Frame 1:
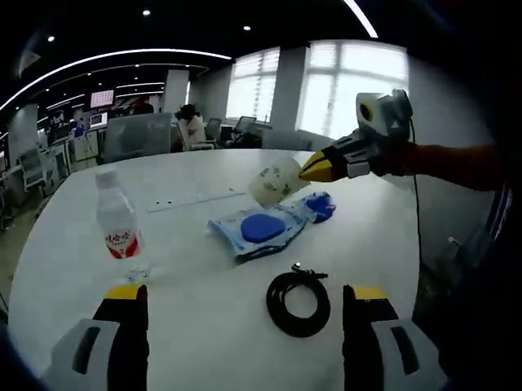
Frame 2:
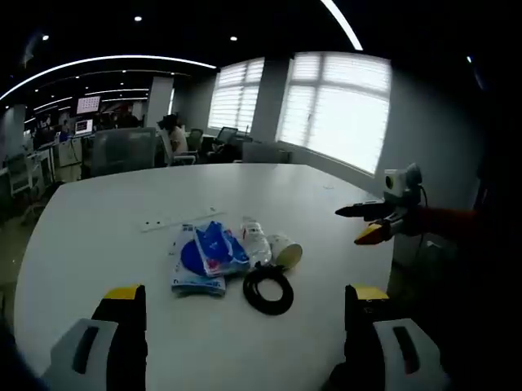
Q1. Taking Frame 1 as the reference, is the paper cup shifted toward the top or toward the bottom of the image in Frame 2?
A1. Toward the bottom.

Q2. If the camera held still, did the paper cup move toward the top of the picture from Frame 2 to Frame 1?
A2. Yes.

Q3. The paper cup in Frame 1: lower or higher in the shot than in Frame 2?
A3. Higher.

